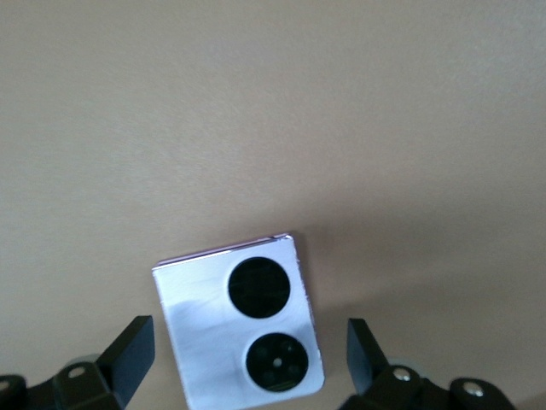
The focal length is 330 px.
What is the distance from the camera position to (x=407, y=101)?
7.11 inches

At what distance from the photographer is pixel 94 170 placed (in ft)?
0.606

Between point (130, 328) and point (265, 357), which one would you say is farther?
point (265, 357)

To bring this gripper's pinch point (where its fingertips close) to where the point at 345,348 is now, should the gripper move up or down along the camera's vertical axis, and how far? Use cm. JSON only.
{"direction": "down", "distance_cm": 2.1}

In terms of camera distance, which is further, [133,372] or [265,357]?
[265,357]

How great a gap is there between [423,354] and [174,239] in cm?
15.4

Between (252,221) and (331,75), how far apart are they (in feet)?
0.300

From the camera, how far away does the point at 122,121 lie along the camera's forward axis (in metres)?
0.184

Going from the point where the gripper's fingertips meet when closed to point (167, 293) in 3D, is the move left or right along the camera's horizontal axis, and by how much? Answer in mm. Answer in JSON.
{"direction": "left", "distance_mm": 44}

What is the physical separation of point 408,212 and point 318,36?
10.9 cm

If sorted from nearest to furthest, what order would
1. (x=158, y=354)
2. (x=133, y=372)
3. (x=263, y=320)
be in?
(x=133, y=372)
(x=263, y=320)
(x=158, y=354)

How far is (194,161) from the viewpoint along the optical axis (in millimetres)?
184

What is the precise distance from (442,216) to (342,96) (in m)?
0.086

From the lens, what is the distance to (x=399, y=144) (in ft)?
0.595

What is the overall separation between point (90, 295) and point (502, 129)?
24.9 centimetres

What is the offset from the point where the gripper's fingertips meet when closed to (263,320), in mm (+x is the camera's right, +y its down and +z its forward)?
(5, -2, 3)

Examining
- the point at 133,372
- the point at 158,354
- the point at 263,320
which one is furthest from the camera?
the point at 158,354

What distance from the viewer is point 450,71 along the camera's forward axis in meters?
0.180

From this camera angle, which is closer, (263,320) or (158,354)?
(263,320)

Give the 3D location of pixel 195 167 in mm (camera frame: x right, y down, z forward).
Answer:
(-44, -21, 184)

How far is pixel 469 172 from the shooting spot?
0.181 meters

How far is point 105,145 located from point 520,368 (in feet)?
0.868

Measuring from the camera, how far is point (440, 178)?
7.15 inches

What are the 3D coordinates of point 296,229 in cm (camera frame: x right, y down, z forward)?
(1.2, 1.3, 18.4)

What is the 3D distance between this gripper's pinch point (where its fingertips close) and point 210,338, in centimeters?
2.4

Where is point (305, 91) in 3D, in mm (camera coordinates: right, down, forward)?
(17, -63, 181)

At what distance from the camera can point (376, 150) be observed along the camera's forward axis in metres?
0.182
